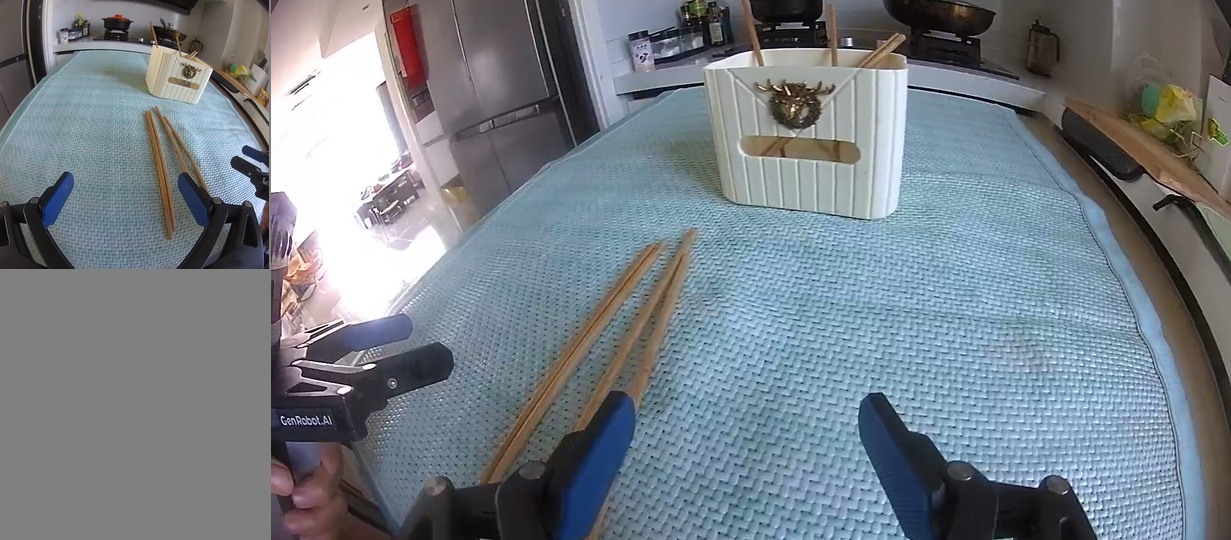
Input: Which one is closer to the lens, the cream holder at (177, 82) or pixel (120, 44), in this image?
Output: cream holder at (177, 82)
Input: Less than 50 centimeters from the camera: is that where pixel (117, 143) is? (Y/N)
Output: Y
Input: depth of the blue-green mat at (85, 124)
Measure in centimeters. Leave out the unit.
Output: 22.4
